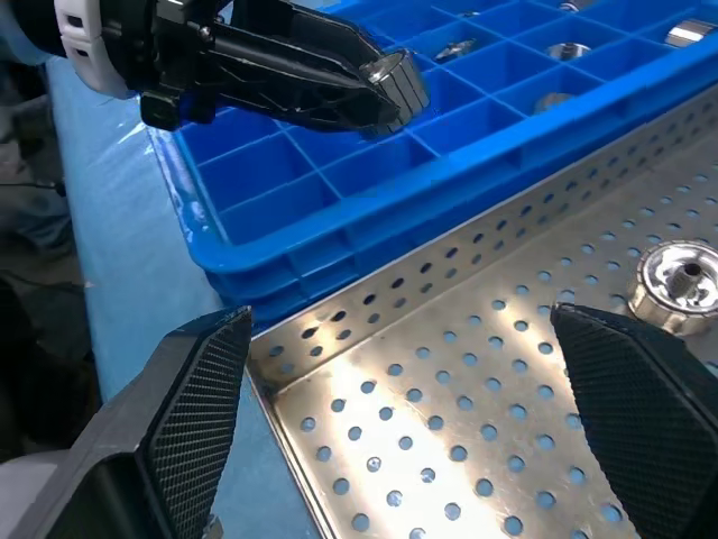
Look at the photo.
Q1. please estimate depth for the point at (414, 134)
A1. 246 millimetres

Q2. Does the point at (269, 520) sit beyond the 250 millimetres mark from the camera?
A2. no

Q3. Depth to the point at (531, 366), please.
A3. 197 millimetres

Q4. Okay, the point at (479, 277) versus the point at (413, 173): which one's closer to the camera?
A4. the point at (413, 173)

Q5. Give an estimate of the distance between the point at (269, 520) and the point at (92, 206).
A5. 267 millimetres

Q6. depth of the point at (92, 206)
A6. 328 millimetres

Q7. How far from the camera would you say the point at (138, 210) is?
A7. 312 millimetres

